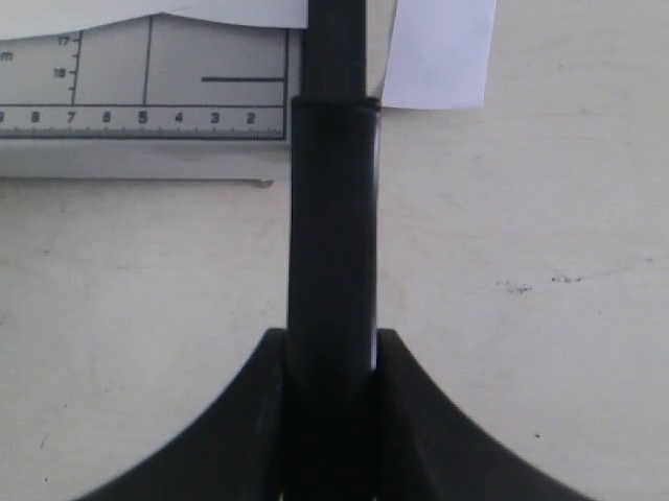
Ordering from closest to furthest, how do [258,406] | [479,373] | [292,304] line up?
[258,406], [292,304], [479,373]

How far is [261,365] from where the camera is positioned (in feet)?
0.31

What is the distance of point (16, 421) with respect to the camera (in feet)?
0.55

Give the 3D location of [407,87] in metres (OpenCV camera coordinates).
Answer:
(0.028, -0.049, 0.187)

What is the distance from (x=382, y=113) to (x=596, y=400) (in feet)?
0.39

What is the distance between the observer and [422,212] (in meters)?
0.18

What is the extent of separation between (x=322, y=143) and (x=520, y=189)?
0.326 ft

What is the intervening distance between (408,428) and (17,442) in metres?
0.15

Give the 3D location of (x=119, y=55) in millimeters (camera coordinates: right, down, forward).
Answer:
(-60, -48, 150)

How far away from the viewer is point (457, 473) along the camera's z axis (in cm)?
6.5

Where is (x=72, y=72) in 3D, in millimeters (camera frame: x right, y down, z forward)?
(-73, -43, 149)

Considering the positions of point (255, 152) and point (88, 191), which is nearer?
point (255, 152)

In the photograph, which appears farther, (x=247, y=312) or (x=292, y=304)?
(x=247, y=312)

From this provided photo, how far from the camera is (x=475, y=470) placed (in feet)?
0.22

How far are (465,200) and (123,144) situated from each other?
0.364ft

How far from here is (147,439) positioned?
0.543ft

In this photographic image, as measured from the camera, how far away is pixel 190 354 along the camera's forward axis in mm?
170

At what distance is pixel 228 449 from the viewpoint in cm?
7.0

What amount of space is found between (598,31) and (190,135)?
5.94 inches

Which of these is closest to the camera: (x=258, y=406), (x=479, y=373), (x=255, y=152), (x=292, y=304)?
(x=258, y=406)

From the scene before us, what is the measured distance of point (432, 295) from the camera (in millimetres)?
173

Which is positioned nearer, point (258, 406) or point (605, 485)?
point (258, 406)

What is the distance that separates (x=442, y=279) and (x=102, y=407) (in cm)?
11.8
